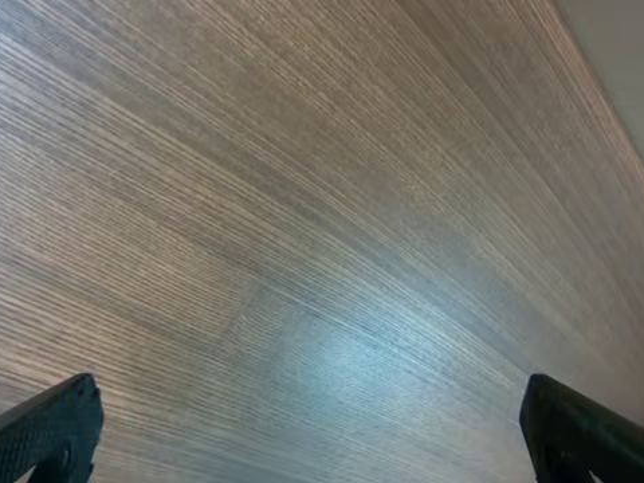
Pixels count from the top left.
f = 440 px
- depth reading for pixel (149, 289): 22 cm
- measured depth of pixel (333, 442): 30 cm
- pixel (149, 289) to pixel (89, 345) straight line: 4 cm
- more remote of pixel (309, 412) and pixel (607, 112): pixel (607, 112)
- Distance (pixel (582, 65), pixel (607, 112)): 5 cm
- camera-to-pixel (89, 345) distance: 22 cm
